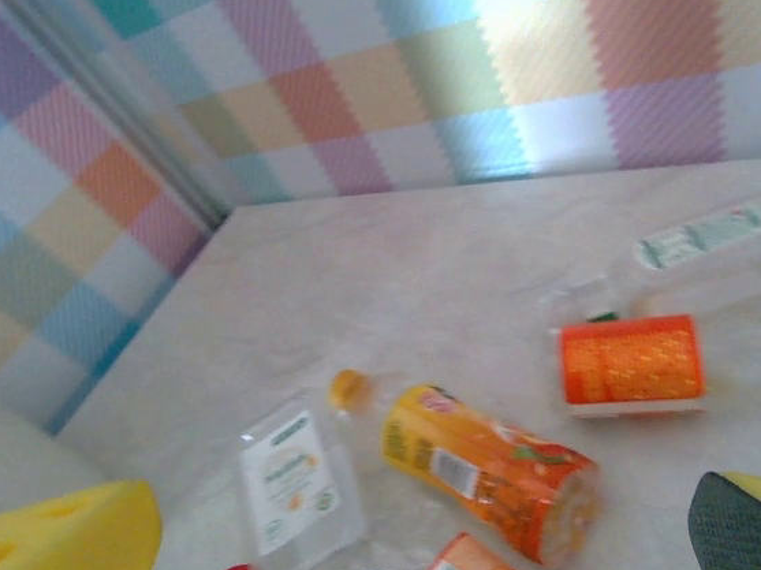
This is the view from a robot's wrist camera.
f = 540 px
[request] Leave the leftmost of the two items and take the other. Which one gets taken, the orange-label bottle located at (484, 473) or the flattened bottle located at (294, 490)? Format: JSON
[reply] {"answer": "the orange-label bottle"}
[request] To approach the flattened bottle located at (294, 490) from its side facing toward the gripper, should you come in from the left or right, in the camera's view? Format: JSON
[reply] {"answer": "right"}
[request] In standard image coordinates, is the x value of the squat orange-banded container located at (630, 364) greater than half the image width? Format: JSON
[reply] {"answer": "yes"}
